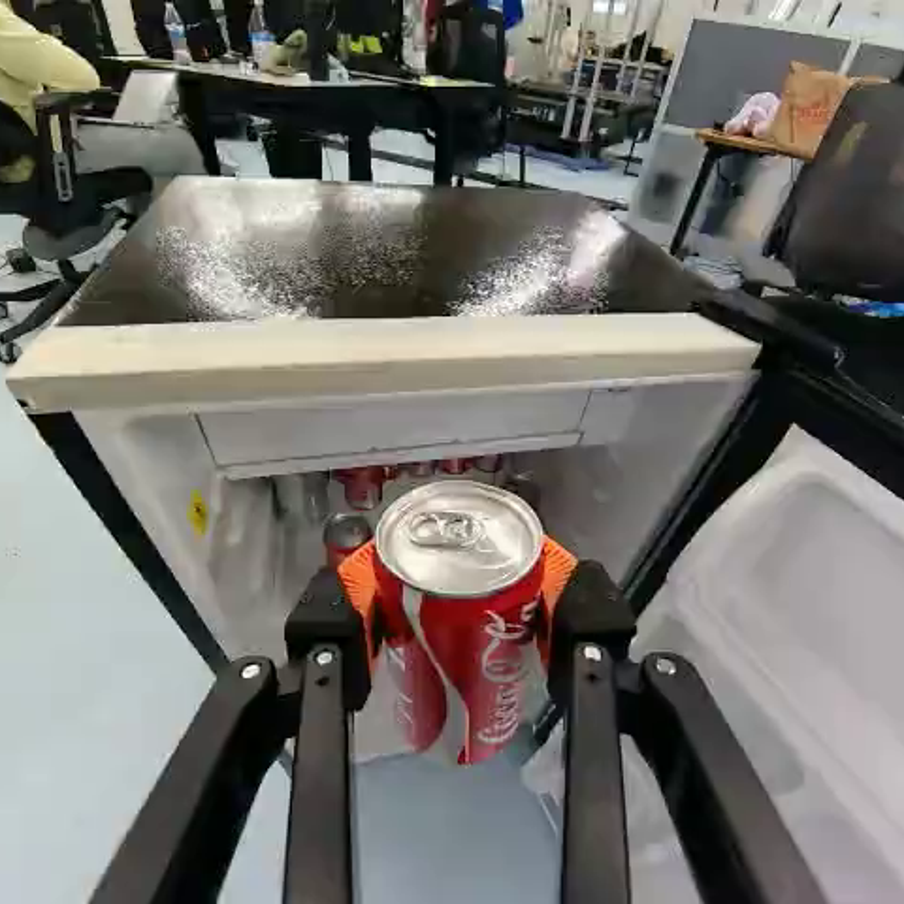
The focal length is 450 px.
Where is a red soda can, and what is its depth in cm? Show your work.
Pixel: (343, 532)
Edges: (327, 547), (364, 516)
Apparent size = √((364 − 327)² + (547 − 516)²) = 48 px
Real size ≈ 5.5 cm
Distance from the camera = focal length × real size ÷ apparent size = 450 × 5.5 ÷ 48 = 51.6 cm
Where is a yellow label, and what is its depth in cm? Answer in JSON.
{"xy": [198, 509], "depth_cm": 34.8}
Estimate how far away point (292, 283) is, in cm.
29.9
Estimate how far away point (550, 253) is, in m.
0.385
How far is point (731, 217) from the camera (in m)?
2.814
